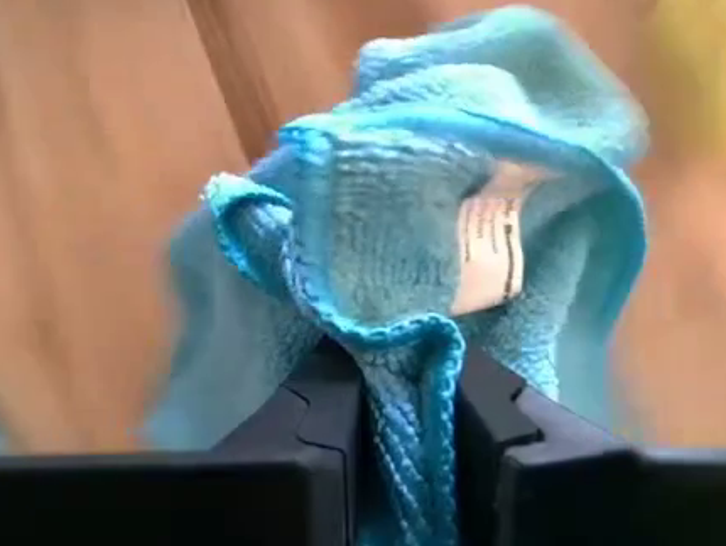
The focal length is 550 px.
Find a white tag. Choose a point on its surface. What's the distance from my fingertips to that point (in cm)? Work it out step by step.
Where the fingertips would meet: at (397, 339), depth ≈ 10.9 cm
White tag: at (488, 222), depth ≈ 9.6 cm
Ahead = object depth - fingertip depth = 9.6 - 10.9 = -1.3 cm
Right of the fingertips ≈ 1.5 cm
Down from the fingertips ≈ -2.3 cm
Distance = √(ahead² + right² + down²) = √((-1.3)² + 1.5² + (-2.3)²) = 3.0 cm
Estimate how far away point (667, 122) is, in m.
0.177
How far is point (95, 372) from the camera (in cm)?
19.2
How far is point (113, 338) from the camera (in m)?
0.193
